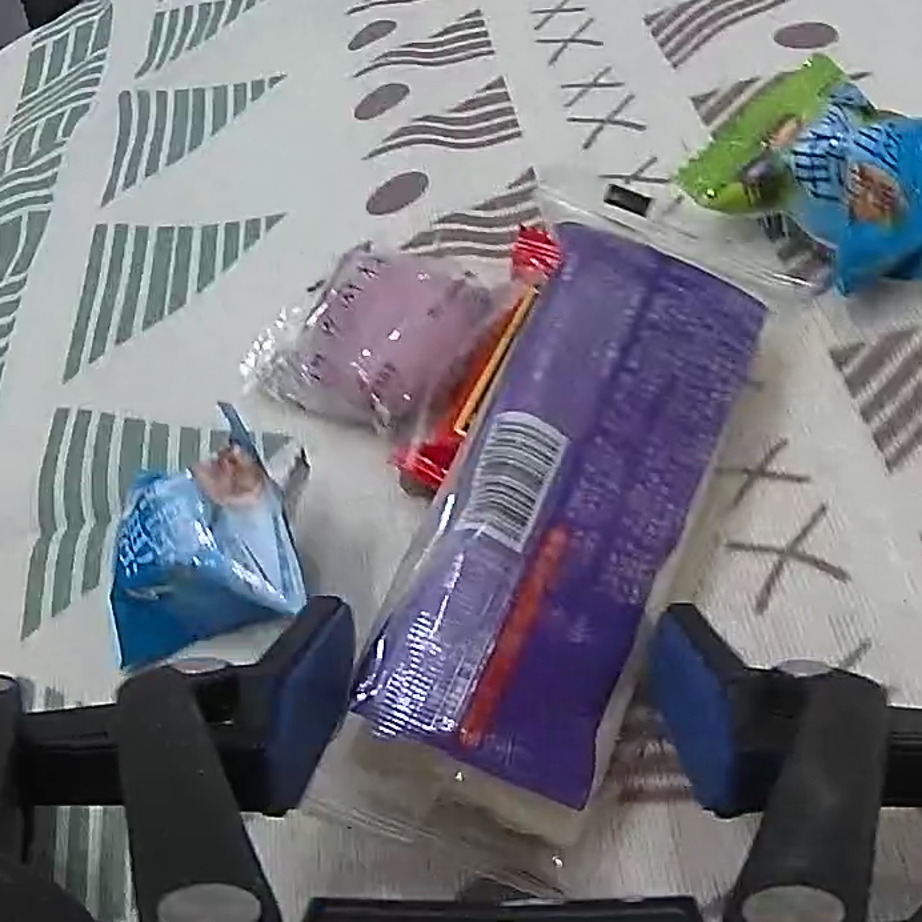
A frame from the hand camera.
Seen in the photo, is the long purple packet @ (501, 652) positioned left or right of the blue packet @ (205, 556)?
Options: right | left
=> right
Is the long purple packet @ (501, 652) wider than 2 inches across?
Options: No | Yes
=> No
